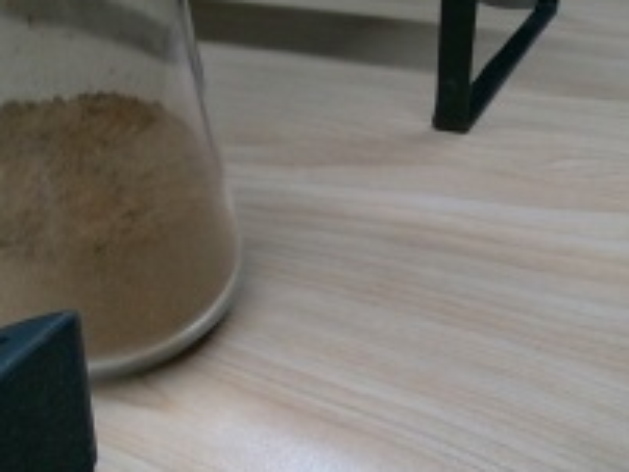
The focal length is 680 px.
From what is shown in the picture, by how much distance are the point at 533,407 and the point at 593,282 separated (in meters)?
0.04

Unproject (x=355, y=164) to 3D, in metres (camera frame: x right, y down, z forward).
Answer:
(0.013, -0.021, 0.207)

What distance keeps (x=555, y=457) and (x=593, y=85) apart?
187 millimetres

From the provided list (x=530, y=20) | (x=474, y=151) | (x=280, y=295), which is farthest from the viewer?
(x=530, y=20)

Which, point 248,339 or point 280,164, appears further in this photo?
point 280,164

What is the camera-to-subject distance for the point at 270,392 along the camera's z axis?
0.13 m

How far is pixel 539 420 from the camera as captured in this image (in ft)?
0.39

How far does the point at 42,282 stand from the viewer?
0.394 feet

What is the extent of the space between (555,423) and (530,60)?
0.20 m

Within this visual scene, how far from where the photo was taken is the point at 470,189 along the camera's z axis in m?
0.19

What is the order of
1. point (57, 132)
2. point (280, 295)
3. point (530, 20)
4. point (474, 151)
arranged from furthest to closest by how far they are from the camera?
point (530, 20) → point (474, 151) → point (280, 295) → point (57, 132)

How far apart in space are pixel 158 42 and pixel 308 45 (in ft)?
0.65

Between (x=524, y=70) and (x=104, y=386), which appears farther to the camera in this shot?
(x=524, y=70)

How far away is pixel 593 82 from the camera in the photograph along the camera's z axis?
0.851 feet

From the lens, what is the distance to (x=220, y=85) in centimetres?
26.7

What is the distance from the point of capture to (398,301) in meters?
0.15

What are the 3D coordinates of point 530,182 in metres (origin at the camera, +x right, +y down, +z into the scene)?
(0.062, -0.015, 0.193)

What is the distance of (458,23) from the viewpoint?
0.666ft

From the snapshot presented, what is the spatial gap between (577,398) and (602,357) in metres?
0.01

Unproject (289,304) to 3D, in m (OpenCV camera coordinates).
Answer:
(-0.005, 0.015, 0.149)

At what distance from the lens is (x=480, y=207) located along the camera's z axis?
18.1 centimetres

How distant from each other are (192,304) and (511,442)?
0.07m

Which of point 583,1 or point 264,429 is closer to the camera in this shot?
point 264,429
